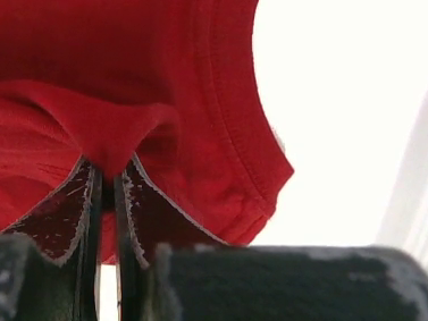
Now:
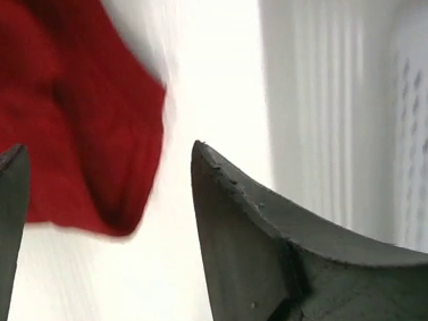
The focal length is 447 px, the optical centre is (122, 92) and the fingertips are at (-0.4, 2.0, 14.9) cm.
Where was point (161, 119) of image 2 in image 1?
[276, 203]
